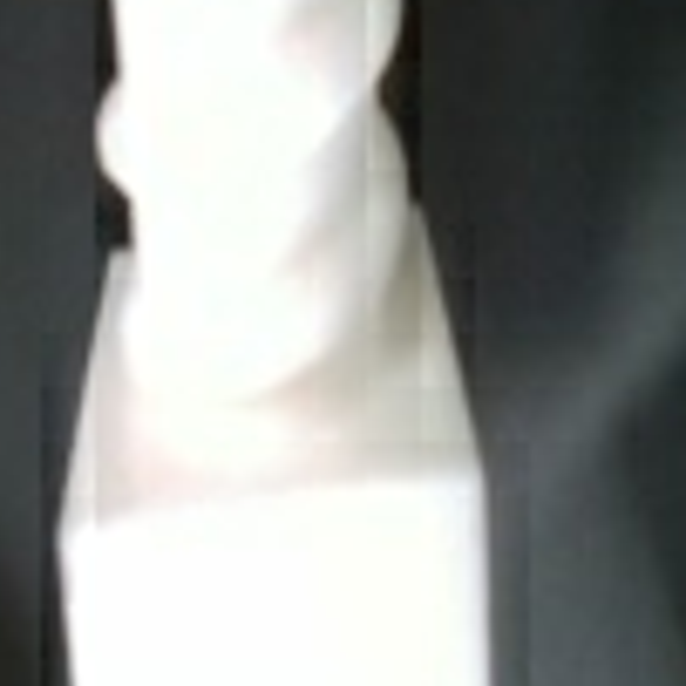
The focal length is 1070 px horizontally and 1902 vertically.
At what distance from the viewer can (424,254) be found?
0.094 m

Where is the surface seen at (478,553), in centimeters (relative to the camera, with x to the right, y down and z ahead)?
(1.0, 0.9, 8.3)

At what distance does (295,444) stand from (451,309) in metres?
0.031

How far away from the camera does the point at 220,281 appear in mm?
82

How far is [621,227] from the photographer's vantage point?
108 millimetres

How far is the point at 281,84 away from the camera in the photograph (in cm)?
7.6

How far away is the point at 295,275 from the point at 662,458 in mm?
48

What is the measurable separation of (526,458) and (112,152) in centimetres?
5.0

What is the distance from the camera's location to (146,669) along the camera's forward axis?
0.271 feet

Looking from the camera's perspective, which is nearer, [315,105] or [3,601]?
[315,105]

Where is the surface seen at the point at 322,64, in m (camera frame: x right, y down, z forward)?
(-0.001, -0.011, 0.077)

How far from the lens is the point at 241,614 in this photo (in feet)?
0.270

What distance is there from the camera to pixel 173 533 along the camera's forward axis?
0.080 meters

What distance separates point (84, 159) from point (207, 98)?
3.1cm

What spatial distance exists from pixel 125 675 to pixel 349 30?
0.107 ft

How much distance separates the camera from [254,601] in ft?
0.269

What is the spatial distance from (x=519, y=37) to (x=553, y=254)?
0.043 feet

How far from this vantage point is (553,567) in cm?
11.6

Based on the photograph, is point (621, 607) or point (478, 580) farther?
point (621, 607)

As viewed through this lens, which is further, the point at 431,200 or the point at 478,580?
the point at 431,200

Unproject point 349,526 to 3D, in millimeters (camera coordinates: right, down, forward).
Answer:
(0, 8, 81)
